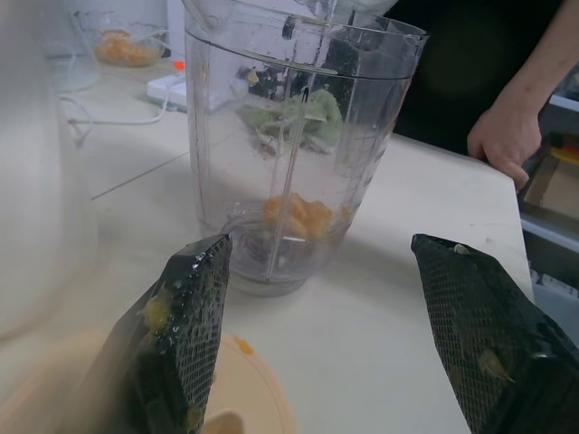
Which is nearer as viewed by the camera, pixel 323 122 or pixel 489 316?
pixel 489 316

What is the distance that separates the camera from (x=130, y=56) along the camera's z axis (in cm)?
61.0

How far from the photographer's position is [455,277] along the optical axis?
0.079 metres

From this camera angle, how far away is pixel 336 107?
156 mm

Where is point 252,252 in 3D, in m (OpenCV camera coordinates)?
(-0.022, 0.021, 0.213)

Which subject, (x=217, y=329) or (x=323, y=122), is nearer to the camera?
(x=217, y=329)

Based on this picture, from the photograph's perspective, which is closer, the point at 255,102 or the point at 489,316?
the point at 489,316

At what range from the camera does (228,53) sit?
0.481 feet

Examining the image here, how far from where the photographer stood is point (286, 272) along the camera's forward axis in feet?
0.760

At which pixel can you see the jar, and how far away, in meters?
(298,136), 0.161 meters

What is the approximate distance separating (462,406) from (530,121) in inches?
21.64

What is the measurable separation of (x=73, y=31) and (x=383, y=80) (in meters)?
0.511

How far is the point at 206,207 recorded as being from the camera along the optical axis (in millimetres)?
206

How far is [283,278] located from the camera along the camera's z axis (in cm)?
23.5

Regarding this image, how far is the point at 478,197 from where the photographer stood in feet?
1.529

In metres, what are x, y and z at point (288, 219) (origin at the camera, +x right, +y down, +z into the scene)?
(-0.001, 0.001, 0.197)

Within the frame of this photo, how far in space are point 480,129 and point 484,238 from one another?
0.253 metres

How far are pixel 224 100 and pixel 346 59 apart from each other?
5.5 cm
